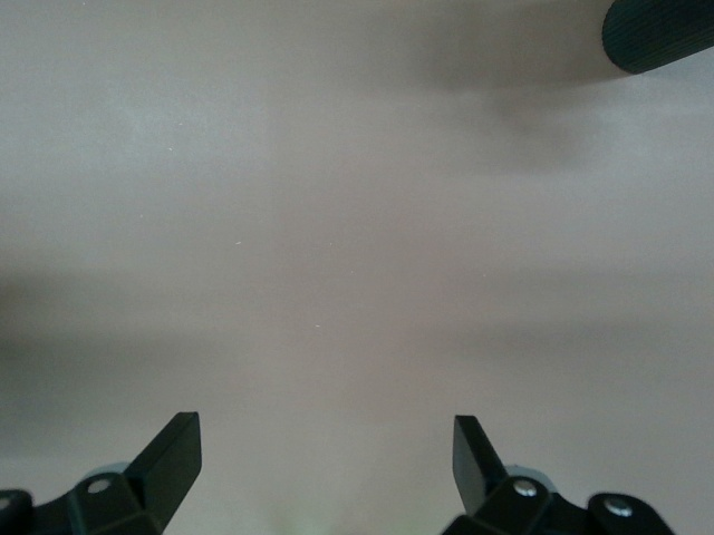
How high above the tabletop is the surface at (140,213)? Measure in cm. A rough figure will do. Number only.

0

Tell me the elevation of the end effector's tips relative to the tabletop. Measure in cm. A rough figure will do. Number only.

41

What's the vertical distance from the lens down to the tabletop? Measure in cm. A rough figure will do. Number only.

56

